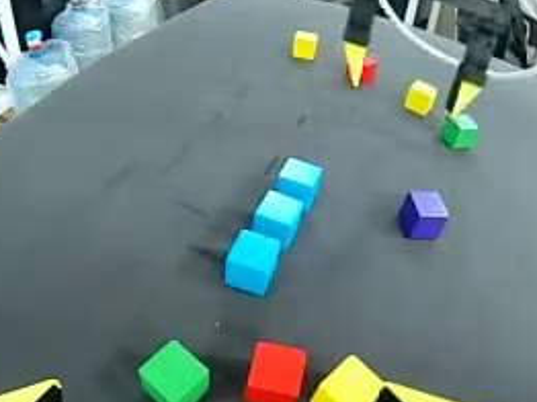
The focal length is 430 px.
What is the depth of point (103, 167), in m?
0.40
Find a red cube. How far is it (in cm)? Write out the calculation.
Pixel: (277, 366)
Edges: (251, 371), (303, 384)
Size in pixels = sqrt((303 - 251)^2 + (384 - 371)^2) = 54 px
True size: about 3.1 cm
Distance from the camera = focal length * true size / size in pixels = 430 * 3.1 / 54 = 24.7 cm
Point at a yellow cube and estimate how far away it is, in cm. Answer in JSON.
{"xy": [347, 394], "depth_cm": 22.5}
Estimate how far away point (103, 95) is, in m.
0.49
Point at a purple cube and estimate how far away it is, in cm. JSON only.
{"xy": [425, 212], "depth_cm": 32.6}
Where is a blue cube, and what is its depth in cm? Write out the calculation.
Pixel: (251, 261)
Edges: (241, 290), (260, 234)
Size in pixels = sqrt((260 - 241)^2 + (290 - 234)^2) = 59 px
True size: about 4.2 cm
Distance from the camera = focal length * true size / size in pixels = 430 * 4.2 / 59 = 30.6 cm
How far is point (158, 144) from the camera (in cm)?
42.2
